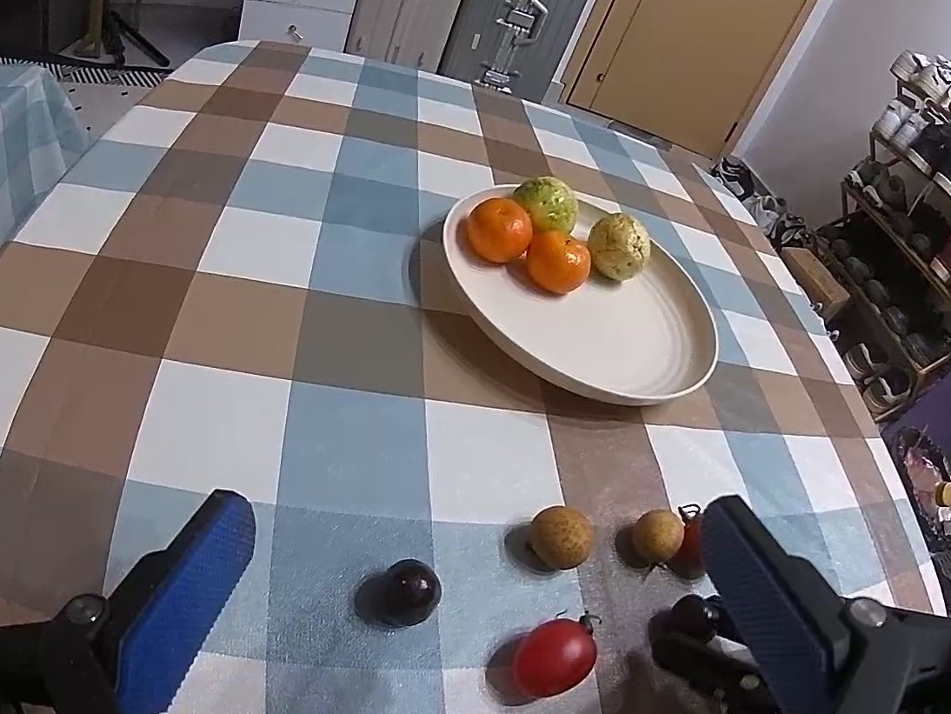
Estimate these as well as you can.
In reality, the brown fruit at [559, 535] is 3 centimeters wide.
In terms of distance to the camera, between the plate at [641, 339] and the brown fruit at [559, 535] the larger belongs to the plate.
The tomato at [555, 657] sits 20 centimeters from the camera.
